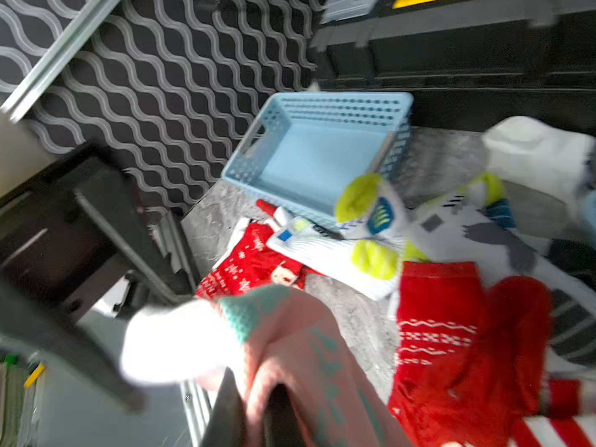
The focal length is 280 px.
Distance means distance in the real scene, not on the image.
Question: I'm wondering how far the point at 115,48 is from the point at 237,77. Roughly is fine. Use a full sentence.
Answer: The segment joining the point at 237,77 and the point at 115,48 has a length of 26 centimeters.

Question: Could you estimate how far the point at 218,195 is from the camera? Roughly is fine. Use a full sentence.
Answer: The z-distance from the camera to the point at 218,195 is 68 centimeters.

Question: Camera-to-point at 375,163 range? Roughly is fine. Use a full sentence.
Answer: The point at 375,163 lies at roughly 40 centimeters from the camera.

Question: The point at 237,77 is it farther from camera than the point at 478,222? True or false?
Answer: True

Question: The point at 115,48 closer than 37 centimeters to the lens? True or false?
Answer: False

